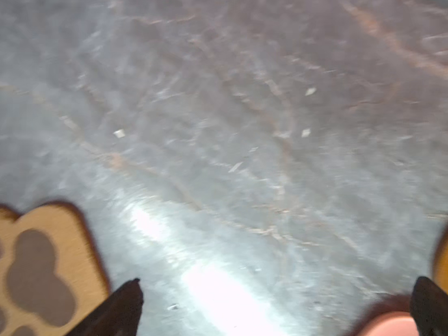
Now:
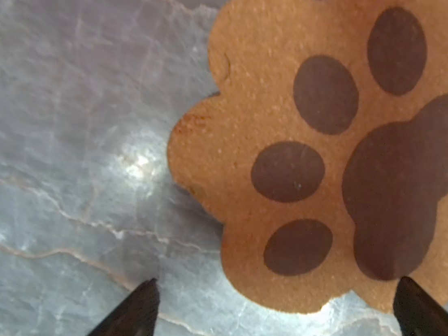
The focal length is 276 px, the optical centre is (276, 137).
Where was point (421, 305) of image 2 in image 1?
on the gripper
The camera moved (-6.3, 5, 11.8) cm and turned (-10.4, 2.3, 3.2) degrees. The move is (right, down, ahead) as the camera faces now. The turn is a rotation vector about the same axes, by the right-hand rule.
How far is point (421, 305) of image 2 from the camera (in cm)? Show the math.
In image 1: it moves with the camera, so can't triangulate
Estimated depth ≈ 7.9 cm
